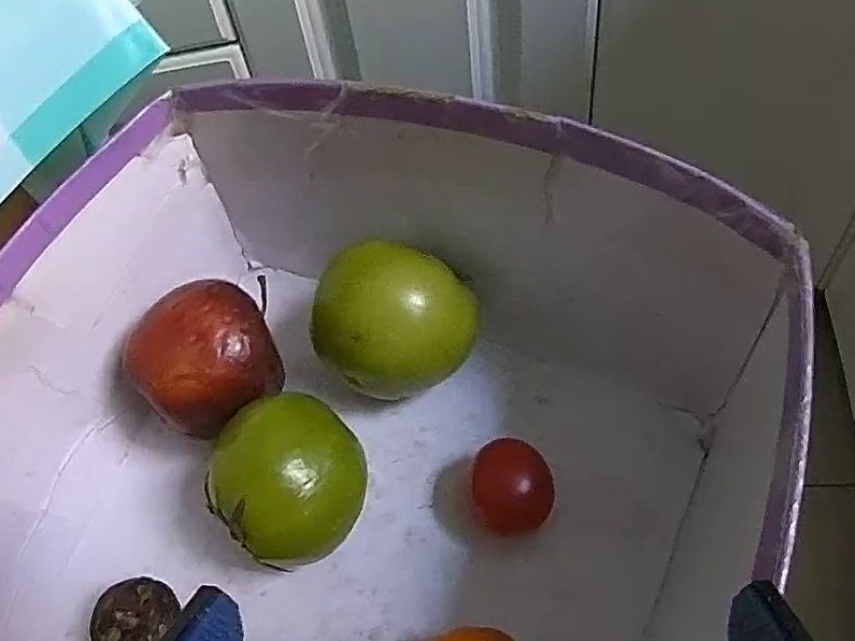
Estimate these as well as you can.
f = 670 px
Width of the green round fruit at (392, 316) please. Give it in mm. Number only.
61
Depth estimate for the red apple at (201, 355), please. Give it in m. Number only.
0.22
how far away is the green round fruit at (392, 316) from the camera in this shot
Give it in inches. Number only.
9
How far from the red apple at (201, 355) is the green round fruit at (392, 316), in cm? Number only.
7
